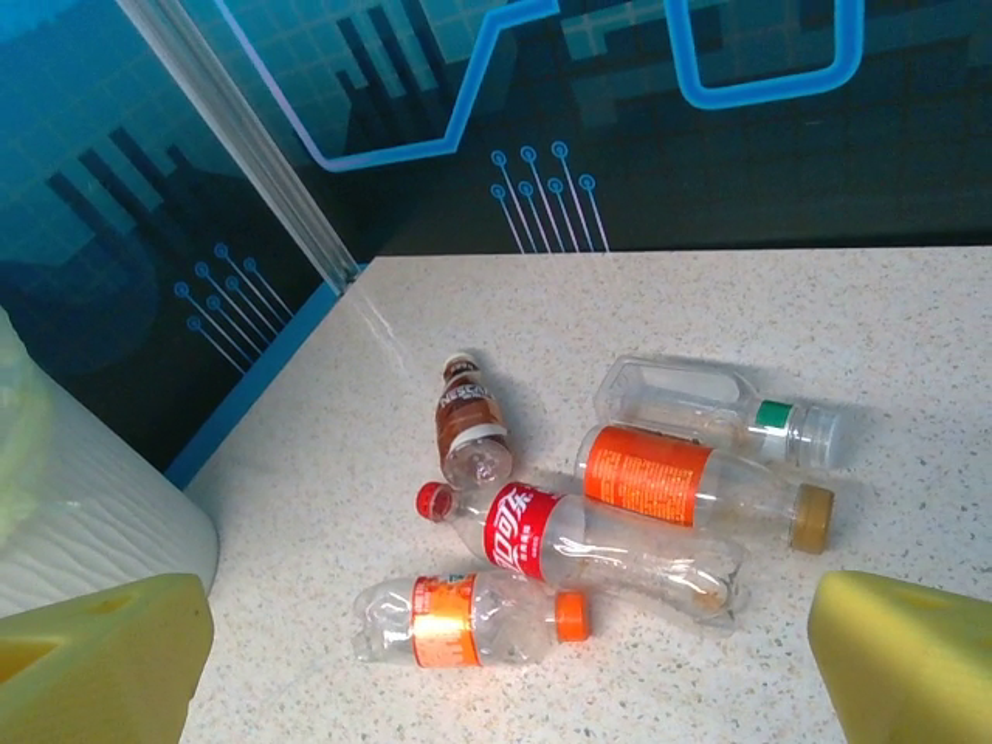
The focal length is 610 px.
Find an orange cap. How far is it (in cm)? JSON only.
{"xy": [569, 603], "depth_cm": 38.0}
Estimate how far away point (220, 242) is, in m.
0.770
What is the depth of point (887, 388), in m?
0.429
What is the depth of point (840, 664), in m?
0.086
